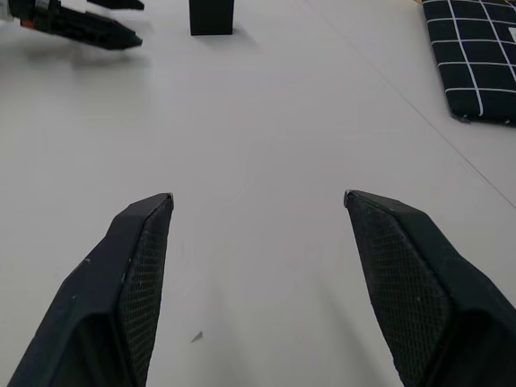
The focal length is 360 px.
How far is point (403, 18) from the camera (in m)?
0.460
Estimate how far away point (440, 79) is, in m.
0.362
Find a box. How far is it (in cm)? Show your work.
Location: (212, 4)
Edges: (188, 4), (233, 4)
Span in pixels = 233 - 188 = 45 px
Real span: about 4.6 cm
Distance from the camera = focal length * real span / span in pixels = 360 * 4.6 / 45 = 36.8 cm
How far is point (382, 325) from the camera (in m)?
0.080
